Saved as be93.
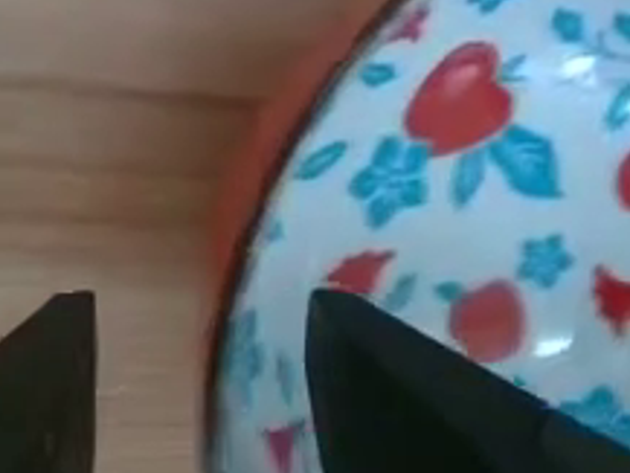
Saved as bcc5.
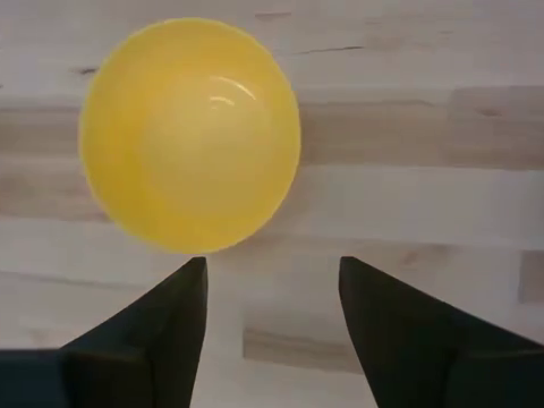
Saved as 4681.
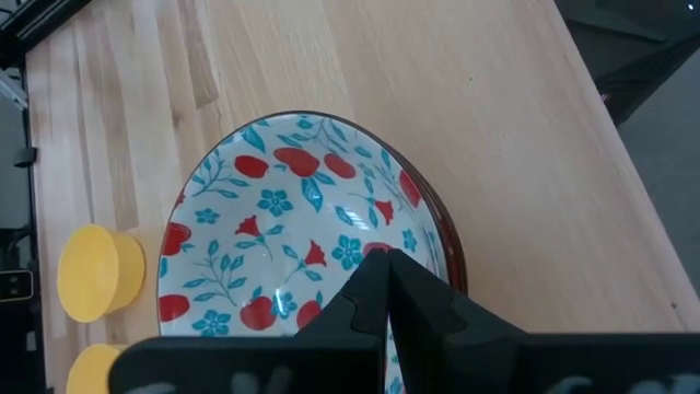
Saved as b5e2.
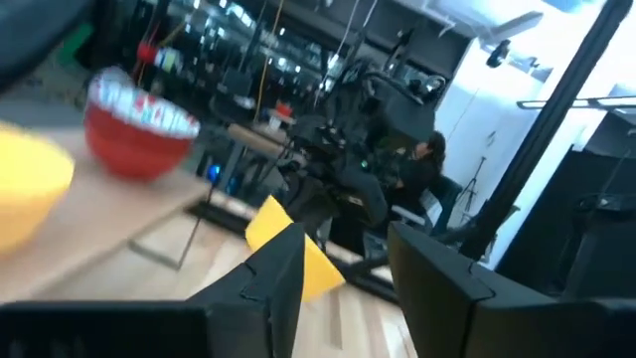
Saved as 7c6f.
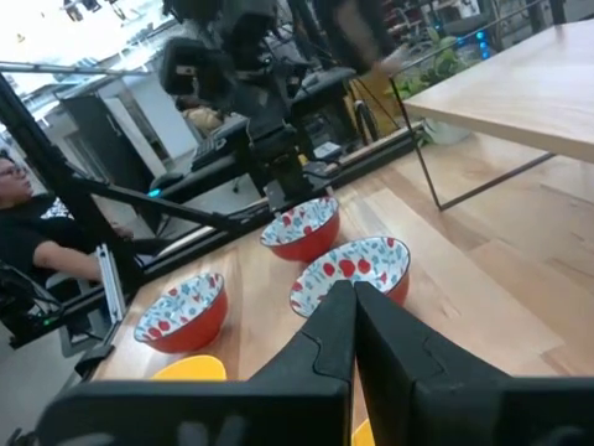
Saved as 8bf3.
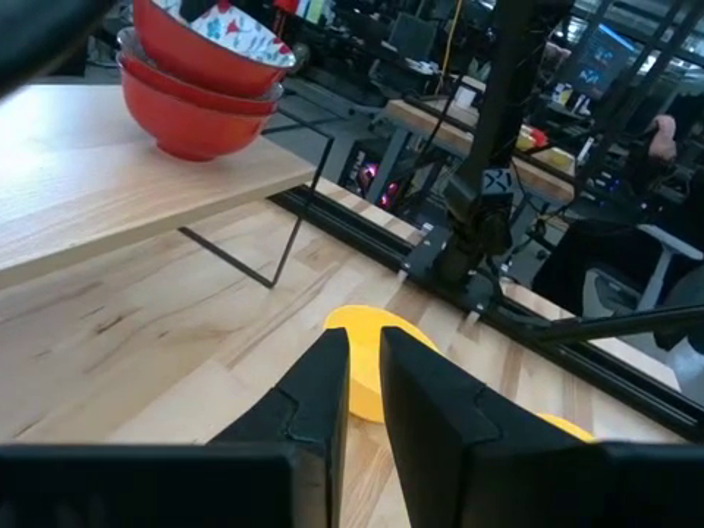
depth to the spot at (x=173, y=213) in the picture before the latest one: 75.0 centimetres.
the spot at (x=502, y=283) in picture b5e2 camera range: 6.5 centimetres.
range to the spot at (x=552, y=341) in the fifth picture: 27.7 centimetres.
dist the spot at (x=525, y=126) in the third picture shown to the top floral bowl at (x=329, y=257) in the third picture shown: 11.1 centimetres.
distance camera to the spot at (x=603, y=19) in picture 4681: 62.7 centimetres.
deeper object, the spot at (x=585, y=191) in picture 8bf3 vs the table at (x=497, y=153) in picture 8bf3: The spot at (x=585, y=191) in picture 8bf3.
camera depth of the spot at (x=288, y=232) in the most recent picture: 65.1 centimetres.
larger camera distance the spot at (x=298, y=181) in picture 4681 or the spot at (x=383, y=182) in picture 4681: The spot at (x=298, y=181) in picture 4681.
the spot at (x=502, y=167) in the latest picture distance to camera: 56.8 centimetres.
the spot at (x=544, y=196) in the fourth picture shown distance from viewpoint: 275.3 centimetres.
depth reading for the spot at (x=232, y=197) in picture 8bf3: 33.6 centimetres.
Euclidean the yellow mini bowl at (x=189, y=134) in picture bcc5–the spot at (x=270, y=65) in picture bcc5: 6.9 centimetres.
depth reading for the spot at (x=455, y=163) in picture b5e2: 426.0 centimetres.
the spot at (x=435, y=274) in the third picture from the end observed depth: 7.2 centimetres.
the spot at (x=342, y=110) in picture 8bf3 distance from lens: 475.9 centimetres.
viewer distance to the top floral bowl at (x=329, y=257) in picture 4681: 16.1 centimetres.
